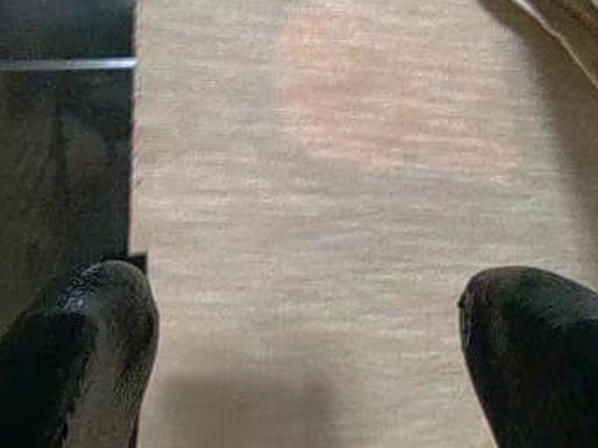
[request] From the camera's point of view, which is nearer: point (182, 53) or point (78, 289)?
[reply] Point (78, 289).
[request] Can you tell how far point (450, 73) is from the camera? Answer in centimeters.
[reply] Around 21.7 centimetres.
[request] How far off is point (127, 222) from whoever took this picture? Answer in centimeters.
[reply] Around 25.2 centimetres.
